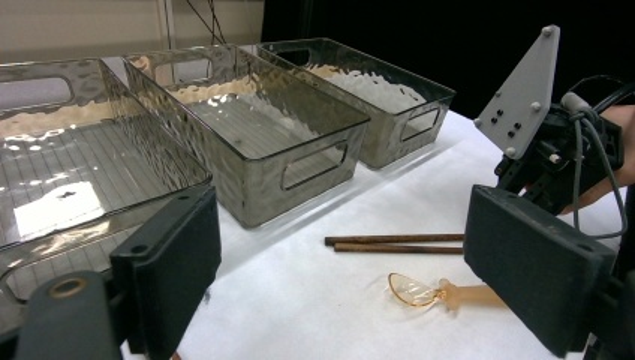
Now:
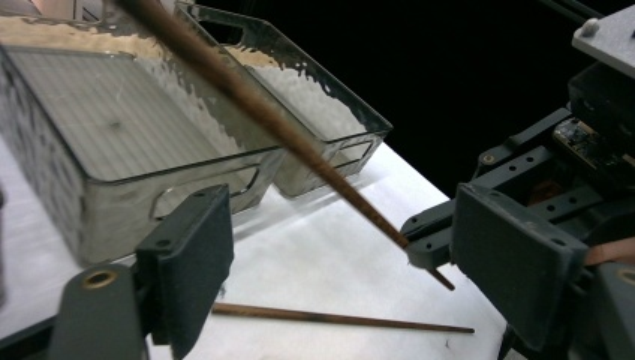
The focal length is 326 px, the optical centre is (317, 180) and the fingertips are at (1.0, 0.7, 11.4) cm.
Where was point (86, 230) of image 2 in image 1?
[246, 200]
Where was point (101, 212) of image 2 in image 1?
[254, 184]
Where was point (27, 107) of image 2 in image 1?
[198, 131]
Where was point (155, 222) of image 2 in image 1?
[283, 193]
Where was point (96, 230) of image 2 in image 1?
[252, 199]
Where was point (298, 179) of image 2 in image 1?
[380, 153]
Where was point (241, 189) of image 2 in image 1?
[338, 163]
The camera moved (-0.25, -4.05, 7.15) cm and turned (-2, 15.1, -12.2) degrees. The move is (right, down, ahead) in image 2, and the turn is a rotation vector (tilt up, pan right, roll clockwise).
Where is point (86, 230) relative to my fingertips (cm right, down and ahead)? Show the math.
Match in image 1: (246, 200)
Lens distortion: small
Corrected for the turn = (246, 200) rotated by (2, -15.1, 12.2) degrees = (147, 163)
Parallax in y = 163 - 230 = -67 px
Pixels from centre = 163 - 180 = -17 px
Depth = (focal length * move down - pixels from centre * move ahead) / parallax = (326 * (-4.05) - (-17) * 7.15) / (-67) = (-1320.3 - (-121.55)) / (-67) = -1198.75 / (-67) = 17.9 cm
Right of the camera = (x - centre x) * depth / focal length = (86 - 317) * 17.9 / 326 = -12.7 cm
Down from the camera = (y - centre y) * depth / focal length = (230 - 180) * 17.9 / 326 = 2.7 cm
Offset = (right, down, depth) - fingertips = (-12.7, 2.7, 17.9) - (1.0, 0.7, 11.4) = (-13.7, 2.0, 6.5) cm
Is that point where the fingertips would close? no
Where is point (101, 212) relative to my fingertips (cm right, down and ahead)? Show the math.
Match in image 1: (254, 184)
Lens distortion: small
Corrected for the turn = (254, 184) rotated by (2, -15.1, 12.2) degrees = (160, 148)
Parallax in y = 148 - 212 = -64 px
Pixels from centre = 148 - 180 = -32 px
Depth = (focal length * move down - pixels from centre * move ahead) / parallax = (326 * (-4.05) - (-32) * 7.15) / (-64) = (-1320.3 - (-228.8)) / (-64) = -1091.5 / (-64) = 17.1 cm
Right of the camera = (x - centre x) * depth / focal length = (101 - 317) * 17.1 / 326 = -11.3 cm
Down from the camera = (y - centre y) * depth / focal length = (212 - 180) * 17.1 / 326 = 1.7 cm
Offset = (right, down, depth) - fingertips = (-11.3, 1.7, 17.1) - (1.0, 0.7, 11.4) = (-12.3, 1.0, 5.7) cm
Is that point where the fingertips would close? no
